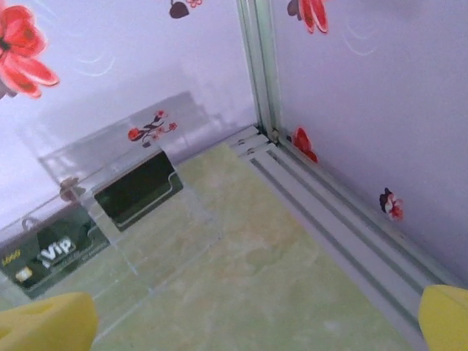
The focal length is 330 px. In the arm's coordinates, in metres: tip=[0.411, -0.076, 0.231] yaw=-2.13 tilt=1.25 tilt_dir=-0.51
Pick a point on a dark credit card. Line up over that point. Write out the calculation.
Dark credit card: at (51, 247)
Going straight down, the gripper lands: below the picture
Error right in the picture ≈ -0.219 m
Error up in the picture ≈ 0.139 m
Picture right, in the arm's axes = (cos(yaw), sin(yaw)) = (cos(-2.13), sin(-2.13)) = (-0.531, -0.848)
Picture up, in the arm's axes = (-sin(yaw), cos(yaw)) = (0.848, -0.531)
Move = error right × picture right + error up × picture up = -0.219 × (-0.531, -0.848) + 0.139 × (0.848, -0.531) = (0.234, 0.112) m
Target = tip + move = (0.411, -0.076) + (0.234, 0.112) = (0.645, 0.036) m
Distance to move = √(0.234² + 0.112²) = 0.259 m
Lined up before the move (within 0.02 m)? 0.259 ≥ 0.02, so no
